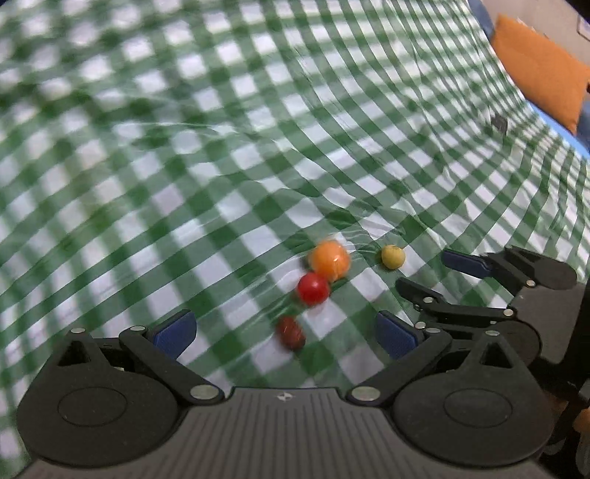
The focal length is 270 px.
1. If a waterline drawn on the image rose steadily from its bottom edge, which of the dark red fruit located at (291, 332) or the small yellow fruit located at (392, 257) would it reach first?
The dark red fruit.
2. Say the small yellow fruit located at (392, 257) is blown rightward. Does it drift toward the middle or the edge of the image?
The edge.
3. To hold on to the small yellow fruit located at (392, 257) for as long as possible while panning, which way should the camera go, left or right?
Right.
